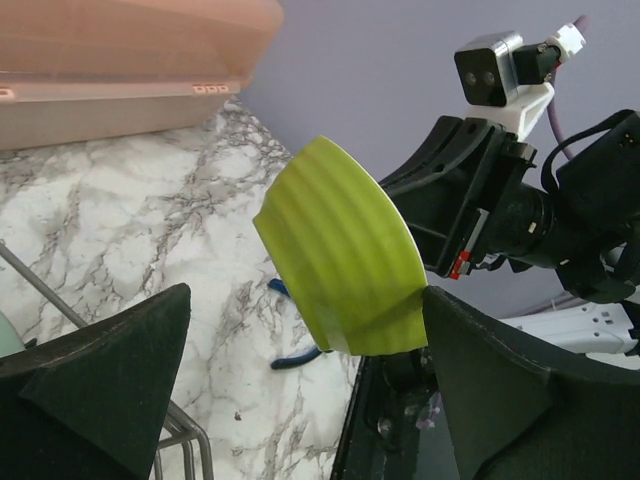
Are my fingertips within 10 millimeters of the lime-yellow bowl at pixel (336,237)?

Nope

